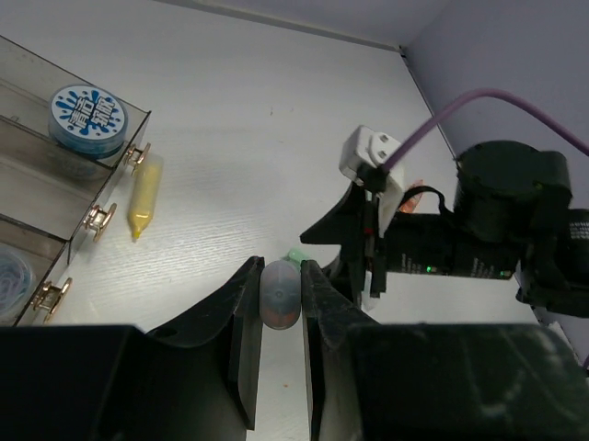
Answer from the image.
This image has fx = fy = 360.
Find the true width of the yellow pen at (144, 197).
0.9 inches.
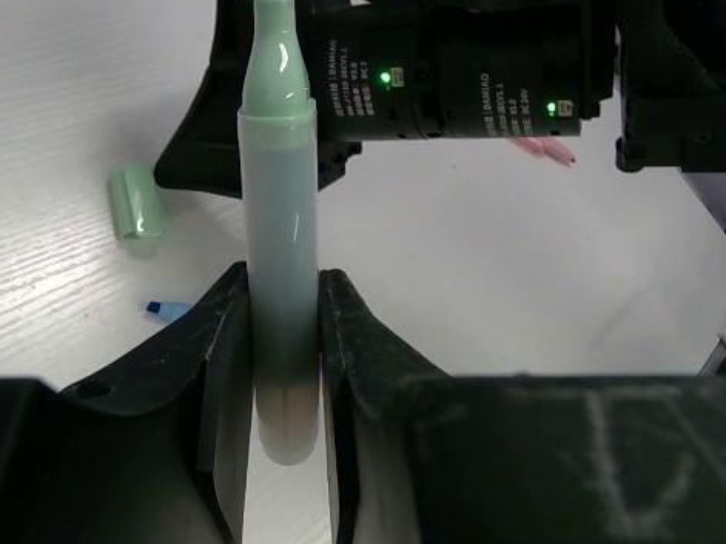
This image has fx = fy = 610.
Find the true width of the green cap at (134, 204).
0.9 inches.
